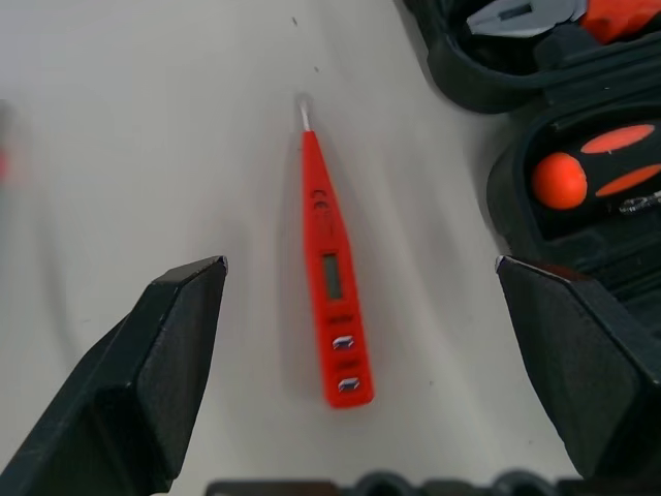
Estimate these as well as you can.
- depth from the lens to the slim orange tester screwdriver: 15 cm
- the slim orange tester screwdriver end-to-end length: 12 cm
